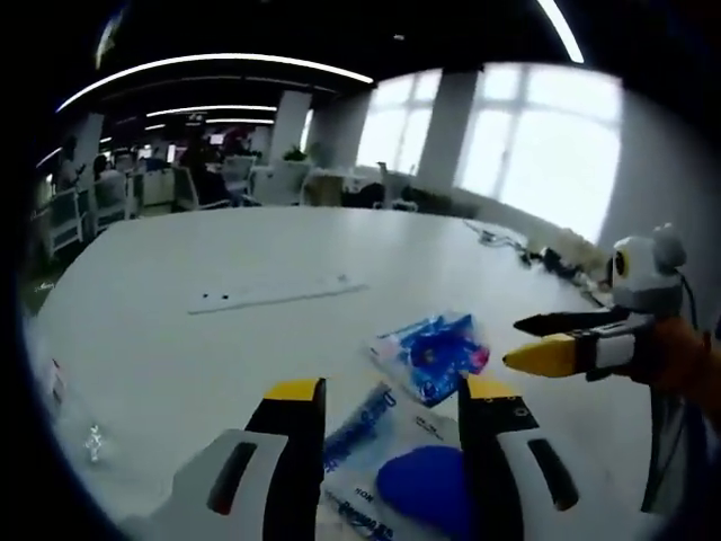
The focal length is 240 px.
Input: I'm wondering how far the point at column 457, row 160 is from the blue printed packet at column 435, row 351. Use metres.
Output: 2.748 metres
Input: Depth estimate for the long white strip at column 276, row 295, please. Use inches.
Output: 12.5 inches
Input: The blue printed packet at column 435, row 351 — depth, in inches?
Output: 10.2 inches
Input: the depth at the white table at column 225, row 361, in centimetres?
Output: 19.5 centimetres
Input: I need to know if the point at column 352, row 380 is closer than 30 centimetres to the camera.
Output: Yes
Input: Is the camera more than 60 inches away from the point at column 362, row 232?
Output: No
